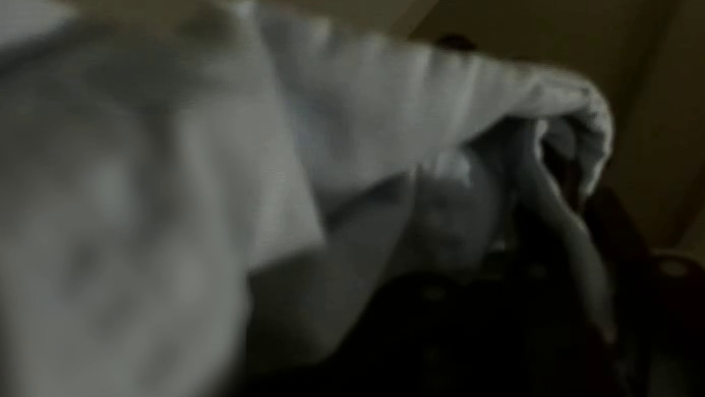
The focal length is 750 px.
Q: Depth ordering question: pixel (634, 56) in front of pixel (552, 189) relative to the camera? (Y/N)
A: N
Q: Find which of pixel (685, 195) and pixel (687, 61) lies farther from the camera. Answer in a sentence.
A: Between pixel (685, 195) and pixel (687, 61), the greater distance from the camera belongs to pixel (685, 195).
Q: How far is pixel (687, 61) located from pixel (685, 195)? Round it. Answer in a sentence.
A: The straight-line distance between pixel (687, 61) and pixel (685, 195) is 6 in.
